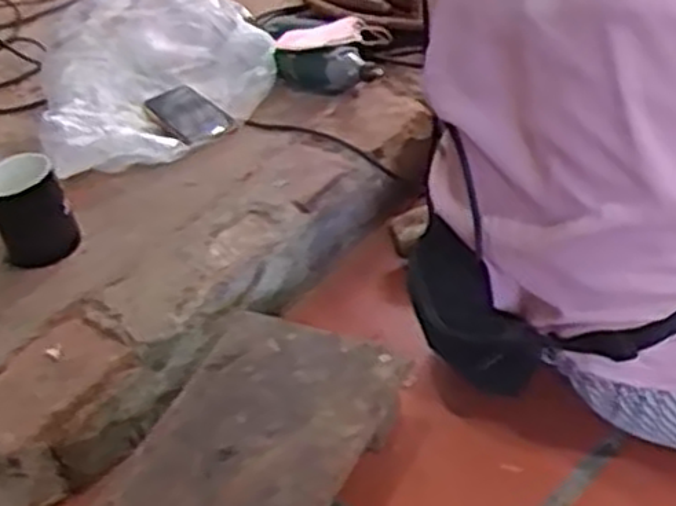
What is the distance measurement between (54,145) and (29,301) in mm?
252

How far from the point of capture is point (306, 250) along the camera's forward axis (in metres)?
0.990

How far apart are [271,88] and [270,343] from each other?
0.464 meters

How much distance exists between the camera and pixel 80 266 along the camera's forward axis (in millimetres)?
997

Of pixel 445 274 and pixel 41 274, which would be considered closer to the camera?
pixel 445 274

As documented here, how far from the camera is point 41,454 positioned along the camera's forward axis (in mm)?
810

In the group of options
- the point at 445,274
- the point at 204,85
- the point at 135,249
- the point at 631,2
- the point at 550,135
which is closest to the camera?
the point at 631,2

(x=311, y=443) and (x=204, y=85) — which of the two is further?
(x=204, y=85)

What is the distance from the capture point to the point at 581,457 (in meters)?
0.815

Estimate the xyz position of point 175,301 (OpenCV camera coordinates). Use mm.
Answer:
(-158, 48, 899)

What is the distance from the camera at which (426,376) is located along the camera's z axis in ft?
2.946

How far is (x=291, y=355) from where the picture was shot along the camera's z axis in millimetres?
831

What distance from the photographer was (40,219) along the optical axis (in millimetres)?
985

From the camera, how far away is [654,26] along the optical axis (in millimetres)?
534

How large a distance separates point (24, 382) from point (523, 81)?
52.9cm

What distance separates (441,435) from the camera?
86.5 centimetres

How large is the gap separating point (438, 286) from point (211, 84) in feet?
1.857

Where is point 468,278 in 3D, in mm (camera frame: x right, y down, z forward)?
(111, 22, 795)

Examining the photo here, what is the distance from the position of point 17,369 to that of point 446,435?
0.407 metres

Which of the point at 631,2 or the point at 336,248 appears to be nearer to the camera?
the point at 631,2

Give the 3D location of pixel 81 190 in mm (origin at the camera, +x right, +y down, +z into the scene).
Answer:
(-307, -75, 1105)

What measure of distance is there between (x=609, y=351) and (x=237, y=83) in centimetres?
66.2

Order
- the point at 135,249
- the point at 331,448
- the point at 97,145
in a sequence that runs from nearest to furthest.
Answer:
1. the point at 331,448
2. the point at 135,249
3. the point at 97,145
